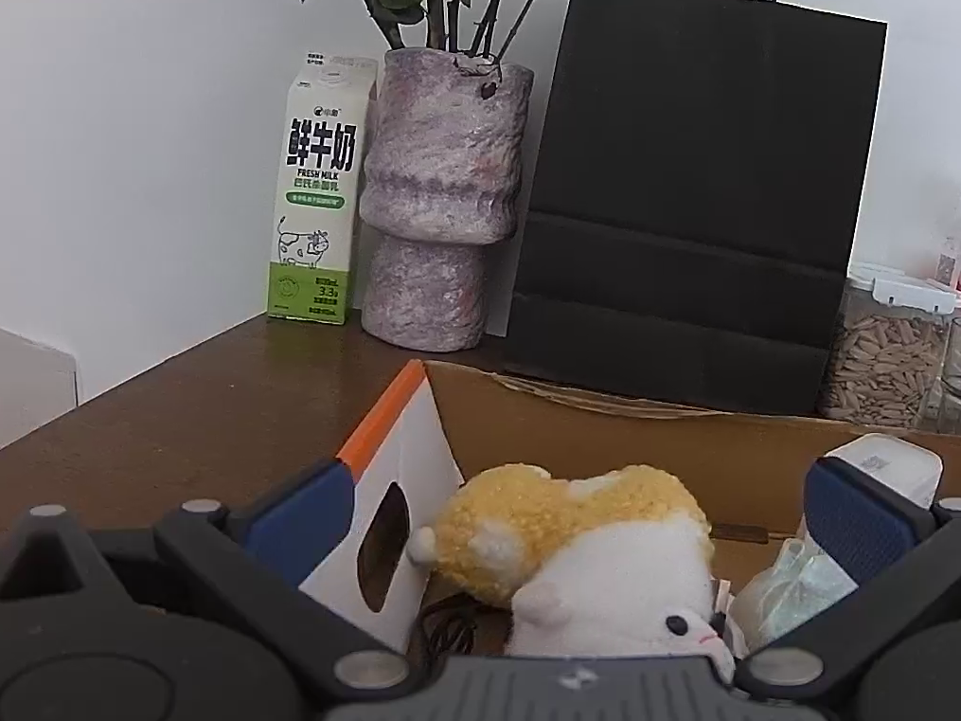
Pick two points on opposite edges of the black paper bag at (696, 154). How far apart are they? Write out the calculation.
Real size ≈ 24.6 cm
Edge pixels: (545, 127), (861, 185)
Size in pixels = sqrt((861 - 545)^2 + (185 - 127)^2) = 321 px
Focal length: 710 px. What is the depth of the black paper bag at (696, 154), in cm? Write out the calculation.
Distance from the camera = focal length * real size / size in pixels = 710 * 24.6 / 321 = 54.4 cm
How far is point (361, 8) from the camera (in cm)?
62.5
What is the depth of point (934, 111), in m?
0.60
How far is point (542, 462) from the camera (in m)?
0.34
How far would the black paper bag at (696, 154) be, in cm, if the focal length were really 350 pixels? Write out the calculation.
Distance from the camera = focal length * real size / size in pixels = 350 * 24.6 / 321 = 26.8 cm
